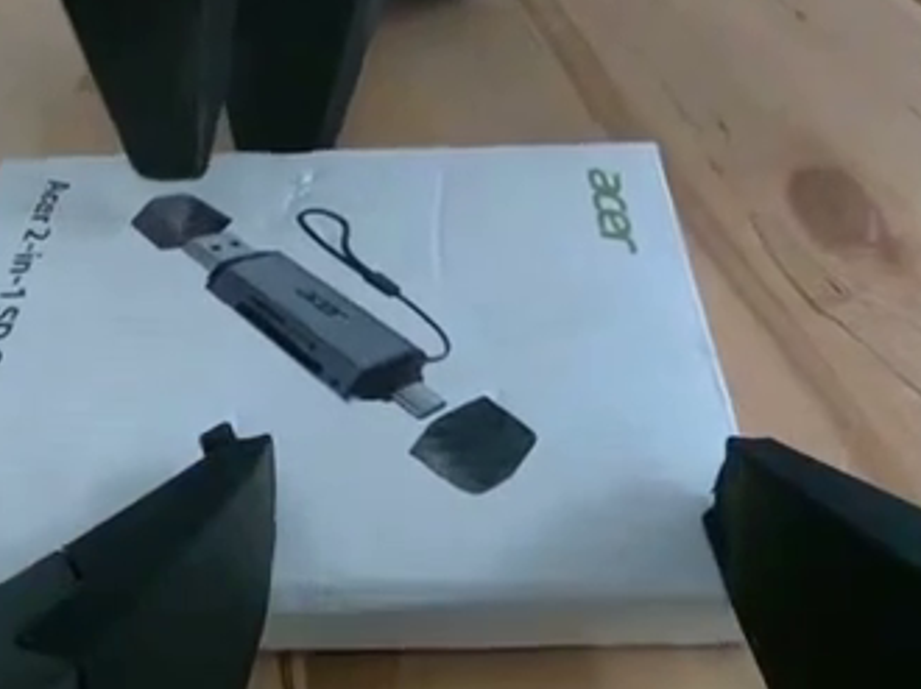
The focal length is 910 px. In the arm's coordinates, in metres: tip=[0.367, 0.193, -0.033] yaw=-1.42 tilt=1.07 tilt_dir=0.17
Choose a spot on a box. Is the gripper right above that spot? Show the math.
Box: pixel (146, 313)
Spot straight below the gripper: (503, 480)
Offset right in the image ≈ -0.049 m
Offset up in the image ≈ 0.028 m
Image right, in the arm's axes = (cos(yaw), sin(yaw)) = (cos(-1.42), sin(-1.42)) = (0.150, -0.989)
Image up, in the arm's axes = (-sin(yaw), cos(yaw)) = (0.989, 0.150)
Move = offset right × image right + offset up × image up = -0.049 × (0.150, -0.989) + 0.028 × (0.989, 0.150) = (0.020, 0.053) m
Goal = tip + move = (0.367, 0.193) + (0.020, 0.053) = (0.387, 0.246) m
Length of the move = √(0.020² + 0.053²) = 0.057 m
Lined up (within 0.02 m)? 0.057 ≥ 0.02, so no
